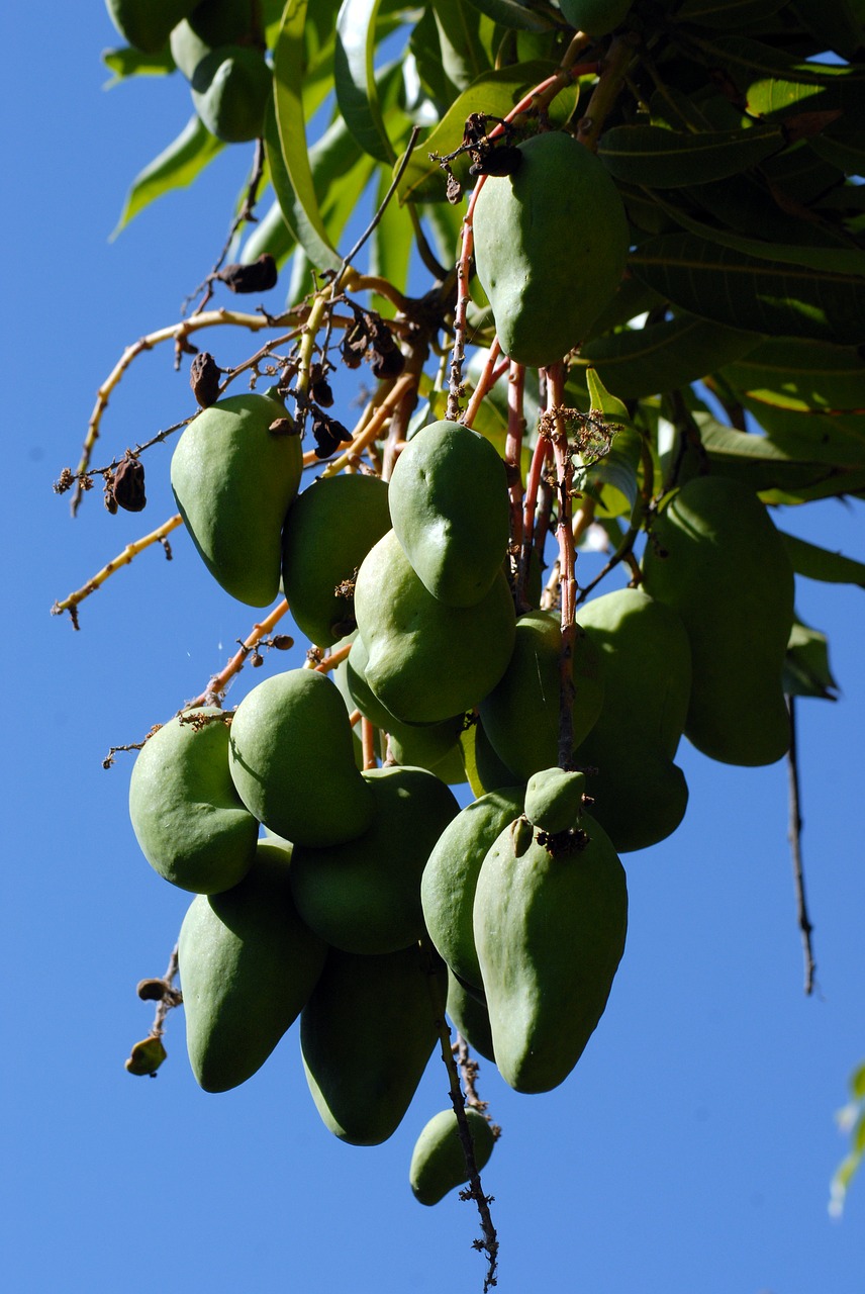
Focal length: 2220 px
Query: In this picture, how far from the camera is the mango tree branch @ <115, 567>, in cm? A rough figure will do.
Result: 102 cm.
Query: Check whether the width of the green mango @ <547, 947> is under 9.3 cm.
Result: Yes.
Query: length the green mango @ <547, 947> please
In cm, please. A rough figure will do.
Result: 10 cm.
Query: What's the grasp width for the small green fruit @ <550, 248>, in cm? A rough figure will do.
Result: 6 cm.
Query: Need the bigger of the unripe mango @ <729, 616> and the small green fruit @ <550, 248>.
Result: The unripe mango.
